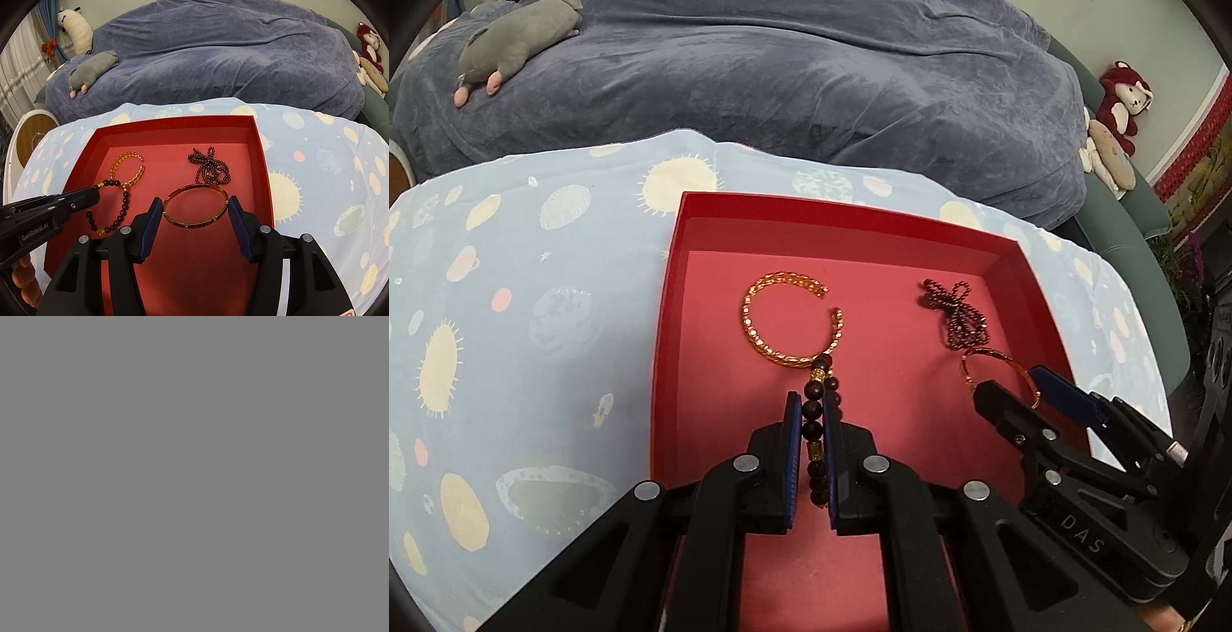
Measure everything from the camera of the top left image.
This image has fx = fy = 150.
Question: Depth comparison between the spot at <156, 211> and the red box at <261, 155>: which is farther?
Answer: red box at <261, 155>

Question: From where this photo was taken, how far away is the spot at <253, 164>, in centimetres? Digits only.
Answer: 16.9

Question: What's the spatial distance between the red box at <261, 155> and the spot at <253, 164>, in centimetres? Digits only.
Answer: 3.6

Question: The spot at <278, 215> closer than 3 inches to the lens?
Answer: No.

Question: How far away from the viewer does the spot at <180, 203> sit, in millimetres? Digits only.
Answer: 168

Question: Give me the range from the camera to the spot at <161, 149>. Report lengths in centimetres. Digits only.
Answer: 22.0

